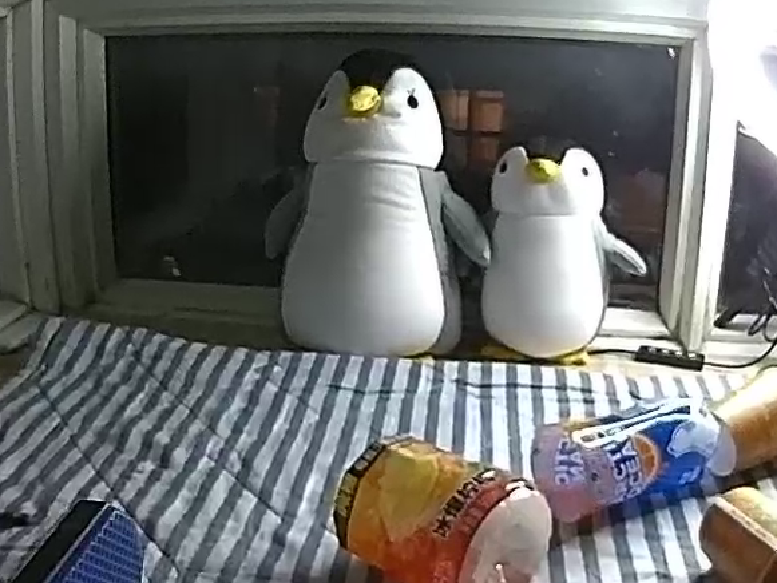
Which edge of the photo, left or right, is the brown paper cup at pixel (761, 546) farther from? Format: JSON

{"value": "left"}

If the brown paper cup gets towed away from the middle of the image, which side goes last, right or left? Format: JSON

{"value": "left"}

